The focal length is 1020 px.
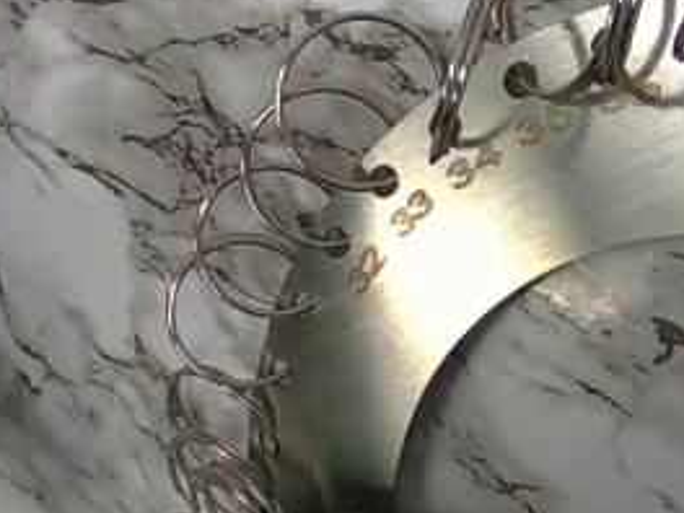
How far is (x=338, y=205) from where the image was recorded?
14.7cm

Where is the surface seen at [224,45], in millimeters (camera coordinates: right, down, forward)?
(-18, -31, 156)

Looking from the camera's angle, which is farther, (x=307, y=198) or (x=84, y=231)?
(x=84, y=231)

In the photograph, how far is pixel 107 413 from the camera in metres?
0.185

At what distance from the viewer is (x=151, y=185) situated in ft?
0.556

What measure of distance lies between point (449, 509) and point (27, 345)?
0.093 m

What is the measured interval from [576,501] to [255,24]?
81 mm

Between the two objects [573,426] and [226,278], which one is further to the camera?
[226,278]

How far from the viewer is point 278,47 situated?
15.1 centimetres

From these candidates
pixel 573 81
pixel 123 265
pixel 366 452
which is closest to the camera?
pixel 573 81

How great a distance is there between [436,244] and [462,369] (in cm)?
1.8

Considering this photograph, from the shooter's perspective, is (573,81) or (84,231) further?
(84,231)

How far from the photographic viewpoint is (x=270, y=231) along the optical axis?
0.515ft

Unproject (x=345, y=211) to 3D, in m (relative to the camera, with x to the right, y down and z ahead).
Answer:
(0.000, -0.006, 0.147)

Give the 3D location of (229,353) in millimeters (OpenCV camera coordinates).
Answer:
(-18, 16, 166)

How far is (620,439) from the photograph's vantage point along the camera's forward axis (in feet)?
0.428

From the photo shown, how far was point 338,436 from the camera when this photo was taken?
15.2 centimetres

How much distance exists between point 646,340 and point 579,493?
0.023 metres

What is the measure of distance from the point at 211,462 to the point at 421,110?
72 mm

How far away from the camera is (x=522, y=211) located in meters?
0.131

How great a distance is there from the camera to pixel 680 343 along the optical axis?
12.4 centimetres

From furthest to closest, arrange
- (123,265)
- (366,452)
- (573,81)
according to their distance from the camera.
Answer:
(123,265), (366,452), (573,81)

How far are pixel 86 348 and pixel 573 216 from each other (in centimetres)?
9.7
